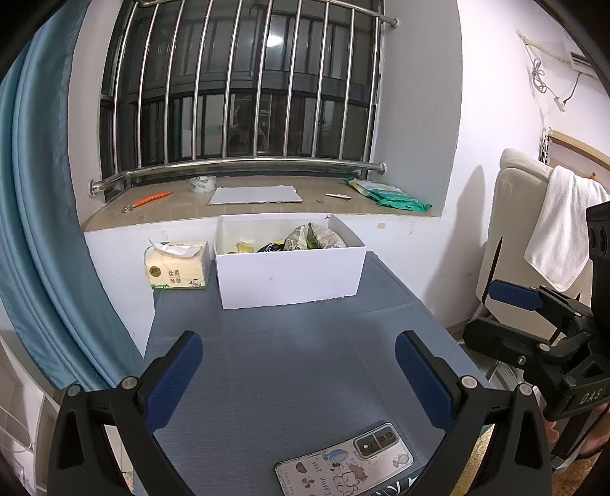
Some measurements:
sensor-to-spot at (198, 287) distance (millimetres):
471
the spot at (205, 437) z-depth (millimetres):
218
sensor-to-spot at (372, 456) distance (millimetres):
203
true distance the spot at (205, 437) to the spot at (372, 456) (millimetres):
208
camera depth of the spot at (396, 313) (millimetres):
459
